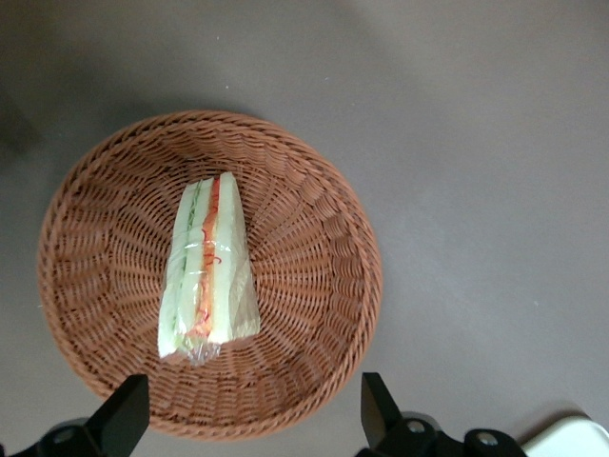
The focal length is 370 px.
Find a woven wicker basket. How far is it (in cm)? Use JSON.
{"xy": [315, 238], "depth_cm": 34.7}
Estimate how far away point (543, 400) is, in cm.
39.4
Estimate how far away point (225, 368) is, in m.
0.370
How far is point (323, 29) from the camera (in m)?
0.328
